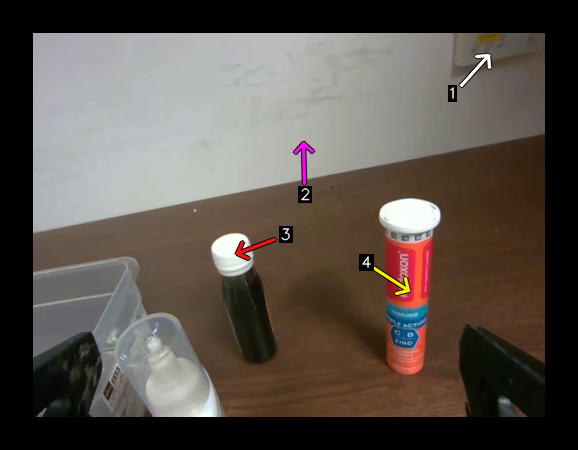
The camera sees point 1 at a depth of 554 millimeters.
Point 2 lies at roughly 638 millimeters from the camera.
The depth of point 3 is 251 millimeters.
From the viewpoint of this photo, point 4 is 228 millimeters away.
